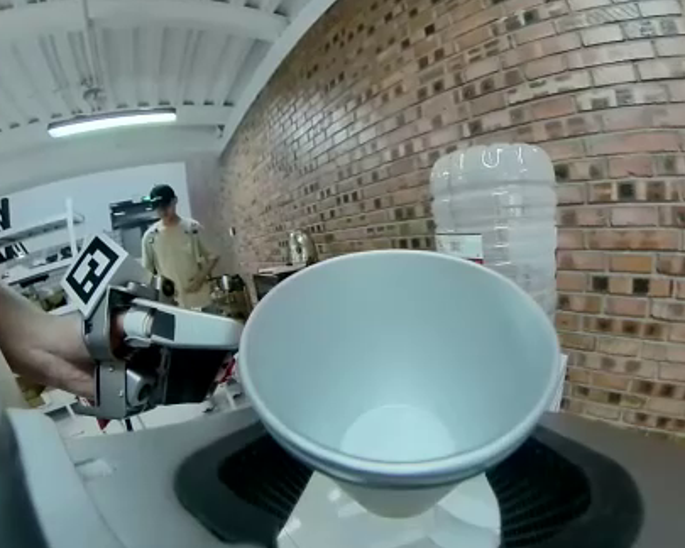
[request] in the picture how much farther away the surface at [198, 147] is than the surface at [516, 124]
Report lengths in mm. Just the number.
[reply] 2499
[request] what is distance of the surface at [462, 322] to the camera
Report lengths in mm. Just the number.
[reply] 84
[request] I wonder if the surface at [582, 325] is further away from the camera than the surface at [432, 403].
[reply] Yes
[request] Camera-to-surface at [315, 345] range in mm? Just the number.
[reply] 90
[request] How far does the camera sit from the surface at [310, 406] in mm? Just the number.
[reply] 89
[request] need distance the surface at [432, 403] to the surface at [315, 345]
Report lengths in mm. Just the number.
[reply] 56
